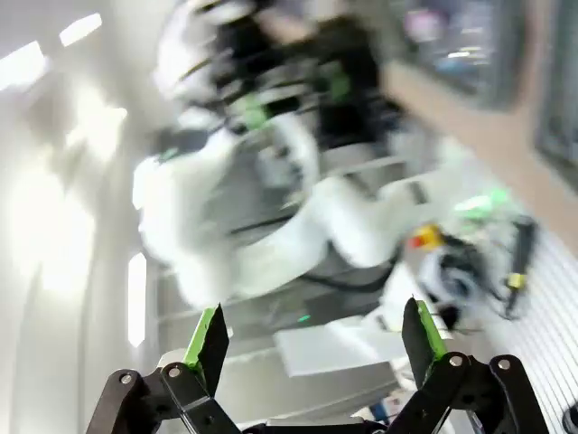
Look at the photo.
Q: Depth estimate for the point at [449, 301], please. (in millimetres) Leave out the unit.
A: 891
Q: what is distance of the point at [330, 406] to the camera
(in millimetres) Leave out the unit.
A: 2652
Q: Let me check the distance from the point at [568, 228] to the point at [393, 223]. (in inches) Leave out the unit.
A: 13.9
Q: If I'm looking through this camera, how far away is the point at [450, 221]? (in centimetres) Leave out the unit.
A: 73.6
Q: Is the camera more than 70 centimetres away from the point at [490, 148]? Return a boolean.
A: false
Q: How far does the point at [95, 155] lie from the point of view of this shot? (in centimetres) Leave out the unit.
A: 261.5
